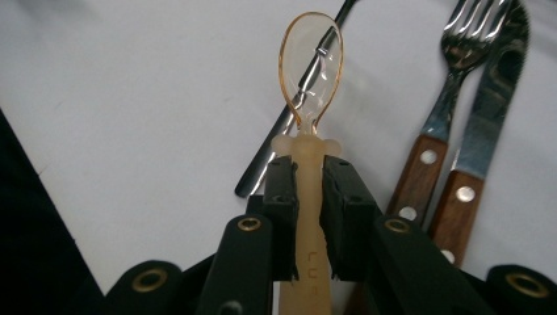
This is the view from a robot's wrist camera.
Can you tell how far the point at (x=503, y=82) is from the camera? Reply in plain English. The camera depth at the point at (x=503, y=82) is 131 mm.
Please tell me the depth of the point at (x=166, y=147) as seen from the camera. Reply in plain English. The camera depth at the point at (x=166, y=147) is 155 mm.
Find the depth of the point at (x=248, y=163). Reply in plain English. The point at (x=248, y=163) lies at roughly 143 mm from the camera.
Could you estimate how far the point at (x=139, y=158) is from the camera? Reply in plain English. By my estimate, the point at (x=139, y=158) is 155 mm from the camera.
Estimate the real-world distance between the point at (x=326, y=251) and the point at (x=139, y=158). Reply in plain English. From the point at (x=326, y=251) to the point at (x=139, y=158) it is 119 mm.
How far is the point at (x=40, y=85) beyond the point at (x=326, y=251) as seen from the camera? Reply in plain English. Measured from the camera, the point at (x=40, y=85) sits behind the point at (x=326, y=251) by 110 mm.
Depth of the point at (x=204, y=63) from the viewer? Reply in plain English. Measured from the camera, the point at (x=204, y=63) is 172 mm away.
